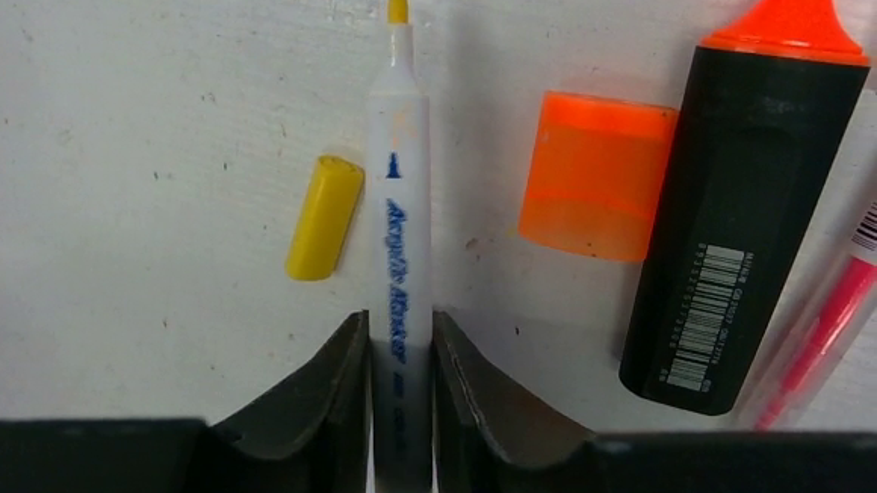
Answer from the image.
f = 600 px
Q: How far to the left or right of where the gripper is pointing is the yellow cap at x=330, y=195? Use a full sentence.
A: The TCP must translate sideways to align with the yellow cap at x=330, y=195, by 1.7 cm to the left.
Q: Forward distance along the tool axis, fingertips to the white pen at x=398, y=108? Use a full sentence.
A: Projected onto the approach axis, the distance from the fingertips to the white pen comes to 0.8 cm.
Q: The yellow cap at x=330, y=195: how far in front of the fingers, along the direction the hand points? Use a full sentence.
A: Projected onto the approach axis, the distance from the fingertips to the yellow cap at x=330, y=195 comes to 1.7 cm.
